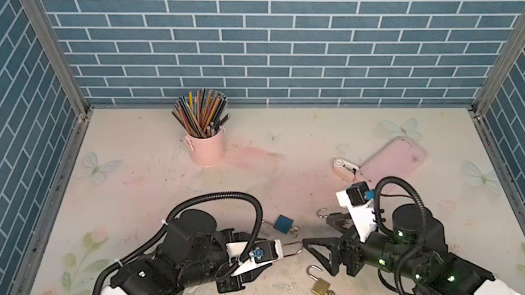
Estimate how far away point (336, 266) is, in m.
0.684
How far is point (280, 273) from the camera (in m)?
0.916
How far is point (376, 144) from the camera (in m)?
1.153
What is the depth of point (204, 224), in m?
0.617
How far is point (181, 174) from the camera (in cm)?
108.2
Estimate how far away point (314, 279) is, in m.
0.904
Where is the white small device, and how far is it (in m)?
(339, 162), 1.078 m
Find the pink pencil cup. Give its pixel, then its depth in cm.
(209, 152), 105.6 cm
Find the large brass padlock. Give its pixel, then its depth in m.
(320, 286), 0.886 m
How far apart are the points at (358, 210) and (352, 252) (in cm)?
6.8
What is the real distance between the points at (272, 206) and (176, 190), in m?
0.249
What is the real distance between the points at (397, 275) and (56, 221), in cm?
78.5
